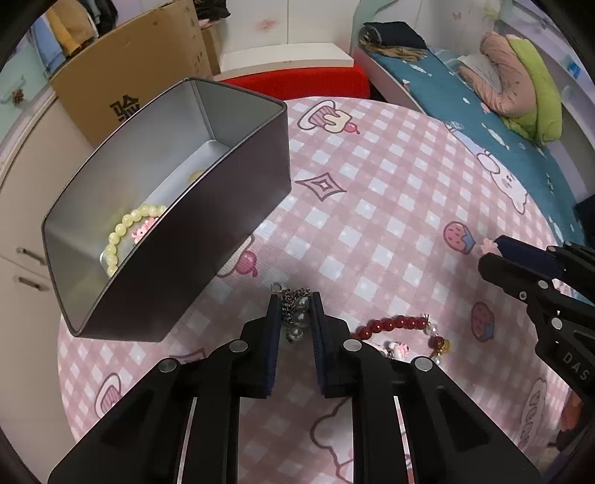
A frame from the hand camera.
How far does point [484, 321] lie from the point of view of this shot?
11.8 cm
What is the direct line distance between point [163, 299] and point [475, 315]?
19.6 cm
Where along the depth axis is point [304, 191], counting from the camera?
15.5 cm
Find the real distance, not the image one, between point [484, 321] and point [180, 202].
19.8 cm
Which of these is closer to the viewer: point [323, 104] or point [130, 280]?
point [130, 280]
